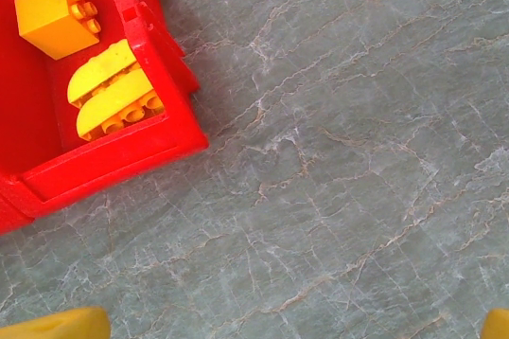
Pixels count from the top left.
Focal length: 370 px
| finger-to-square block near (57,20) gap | 26.8 centimetres |
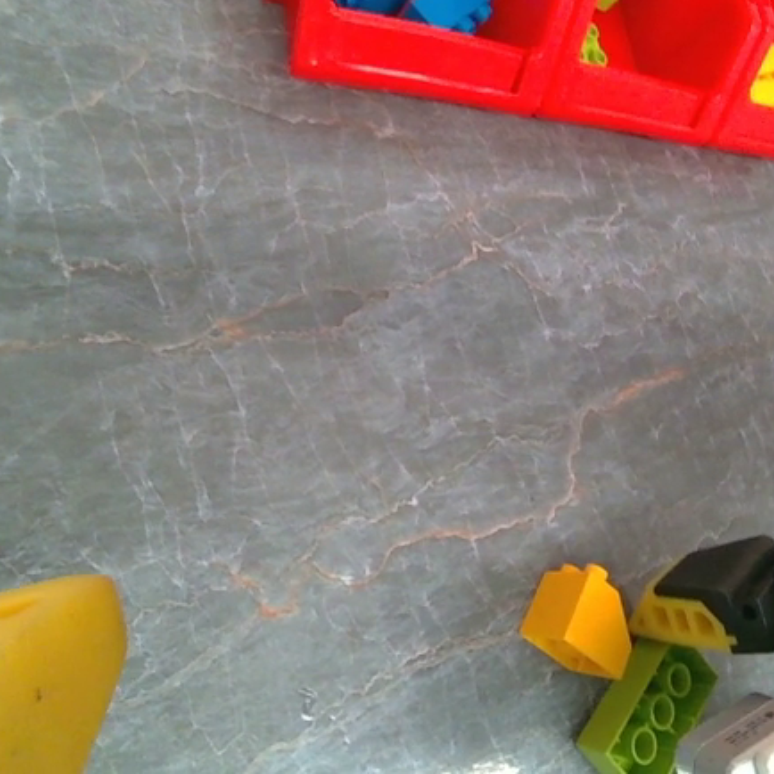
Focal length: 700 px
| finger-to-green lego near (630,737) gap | 22.6 centimetres |
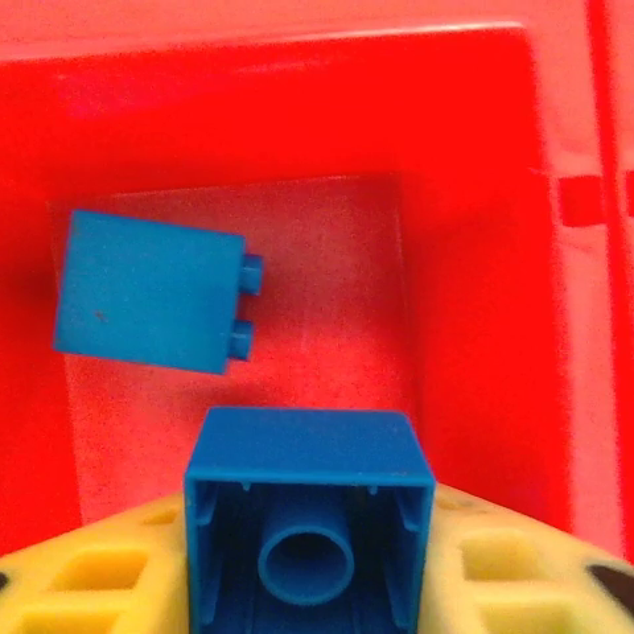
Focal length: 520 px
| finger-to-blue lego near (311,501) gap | 2.0 centimetres |
